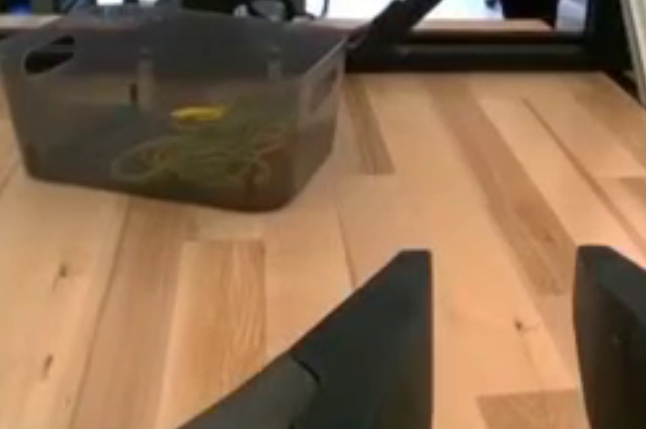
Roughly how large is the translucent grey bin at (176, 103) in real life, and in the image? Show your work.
Real span ≈ 19.5 cm
Edges: (5, 84), (334, 125)
Span in the image = √((334 - 5)² + (125 - 84)²) = 332 px
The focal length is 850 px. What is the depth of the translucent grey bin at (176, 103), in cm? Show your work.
Depth = focal length × real span / span in the image = 850 × 19.5 / 332 = 49.9 cm
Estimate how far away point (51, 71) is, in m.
0.487
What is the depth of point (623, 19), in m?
0.753
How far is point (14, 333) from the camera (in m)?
0.383
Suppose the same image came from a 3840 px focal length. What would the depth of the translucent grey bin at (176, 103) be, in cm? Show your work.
Depth = focal length × real span / span in the image = 3840 × 19.5 / 332 = 225.5 cm
